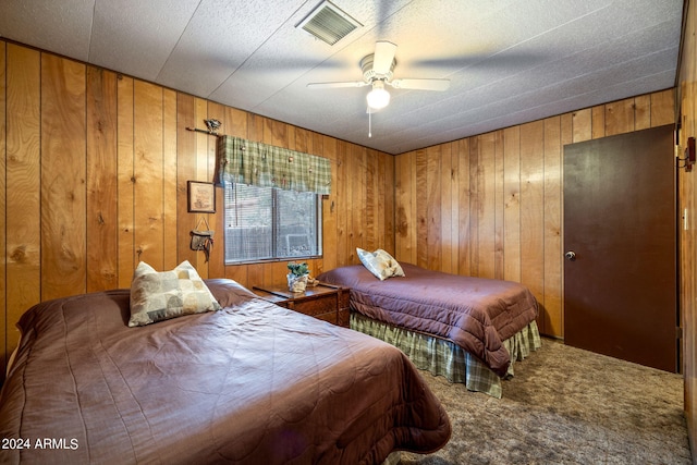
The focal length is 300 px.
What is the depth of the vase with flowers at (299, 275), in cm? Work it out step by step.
Opposite edges: (298, 262), (298, 293)
Real size ≈ 28.6 cm
Size in the image = 293 - 262 = 31 px
Distance from the camera = focal length × real size / size in the image = 300 × 28.6 / 31 = 276.8 cm
